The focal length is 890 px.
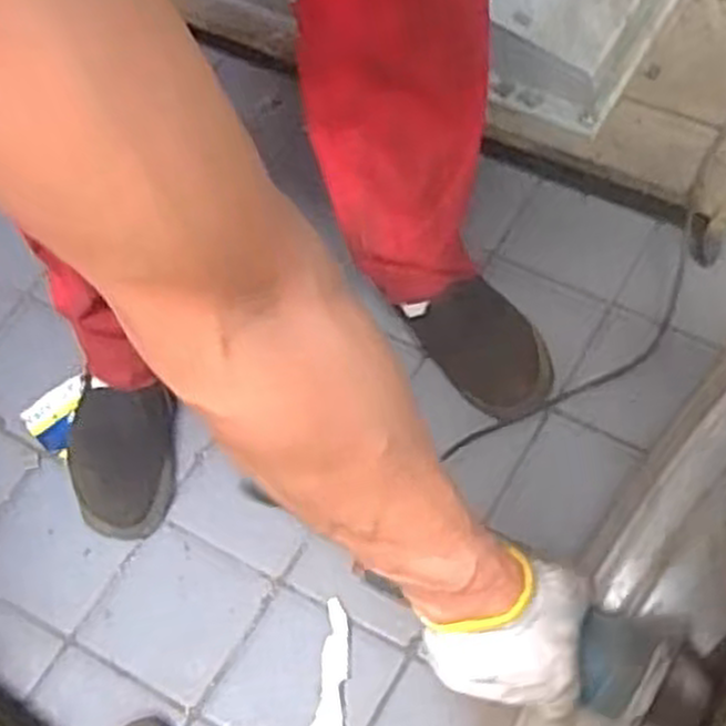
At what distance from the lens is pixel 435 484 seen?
1.446ft

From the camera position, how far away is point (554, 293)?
1.037m

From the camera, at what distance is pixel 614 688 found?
0.567 metres

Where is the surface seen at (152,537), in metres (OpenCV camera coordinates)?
(-0.218, 0.188, 0.925)

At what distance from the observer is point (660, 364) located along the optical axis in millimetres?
967

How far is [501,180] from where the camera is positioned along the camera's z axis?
1115 mm

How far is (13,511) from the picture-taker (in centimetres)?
96.6

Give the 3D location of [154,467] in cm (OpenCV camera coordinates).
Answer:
(-21.5, 11.6, 93.7)

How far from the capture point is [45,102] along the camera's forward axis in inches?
10.99

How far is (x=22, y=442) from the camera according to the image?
100.5cm

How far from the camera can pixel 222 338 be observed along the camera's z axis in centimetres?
35.0

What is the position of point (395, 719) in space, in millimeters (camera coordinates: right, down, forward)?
(30, 343, 798)
